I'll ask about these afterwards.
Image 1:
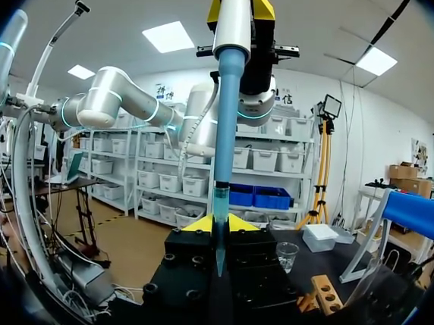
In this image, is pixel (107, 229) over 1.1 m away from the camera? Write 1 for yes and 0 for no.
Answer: 1
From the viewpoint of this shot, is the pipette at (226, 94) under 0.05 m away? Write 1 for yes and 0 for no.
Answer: 0
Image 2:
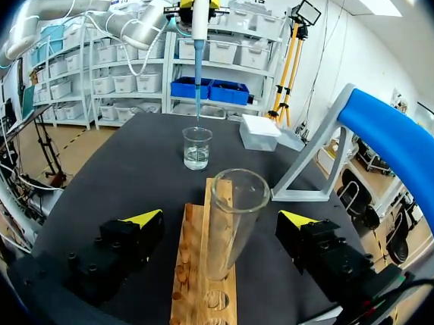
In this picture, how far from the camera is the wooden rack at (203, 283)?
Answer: 0.12 m.
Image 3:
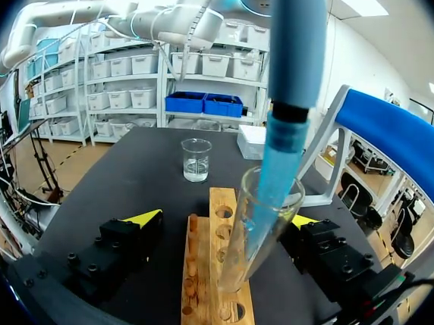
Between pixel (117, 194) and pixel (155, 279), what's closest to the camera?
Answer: Pixel (155, 279).
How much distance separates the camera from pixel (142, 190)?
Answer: 0.32 m.
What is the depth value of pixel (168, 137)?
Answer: 0.56 m.
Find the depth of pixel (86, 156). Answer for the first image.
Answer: 2.75 m.
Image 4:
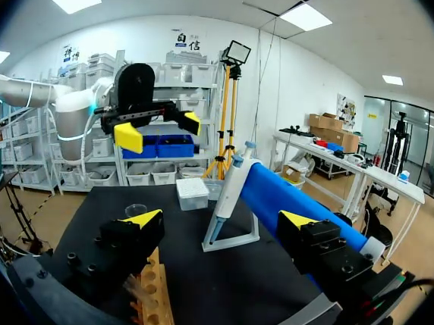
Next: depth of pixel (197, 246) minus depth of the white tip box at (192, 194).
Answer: -0.14 m.
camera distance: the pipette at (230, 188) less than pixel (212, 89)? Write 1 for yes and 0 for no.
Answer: 1
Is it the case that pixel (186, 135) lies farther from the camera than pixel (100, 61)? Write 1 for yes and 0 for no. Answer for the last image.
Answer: 1
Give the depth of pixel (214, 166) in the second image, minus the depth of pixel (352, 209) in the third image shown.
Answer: -0.39 m.
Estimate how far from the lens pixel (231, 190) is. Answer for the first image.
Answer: 2.17 m.
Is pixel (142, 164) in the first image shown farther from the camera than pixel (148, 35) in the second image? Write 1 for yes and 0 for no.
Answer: 1
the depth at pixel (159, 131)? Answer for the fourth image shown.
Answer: 2.18 m.
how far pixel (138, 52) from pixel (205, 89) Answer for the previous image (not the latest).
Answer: 1.14 m.
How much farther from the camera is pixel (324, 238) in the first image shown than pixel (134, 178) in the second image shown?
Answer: 0.10 m.
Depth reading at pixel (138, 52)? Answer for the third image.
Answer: 1.62 m.
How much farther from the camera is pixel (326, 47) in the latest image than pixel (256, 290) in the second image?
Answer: 1.76 m.
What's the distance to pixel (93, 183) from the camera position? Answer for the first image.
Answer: 1.12 m.
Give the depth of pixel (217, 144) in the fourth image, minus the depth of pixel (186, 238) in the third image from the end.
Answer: 1.72 m.
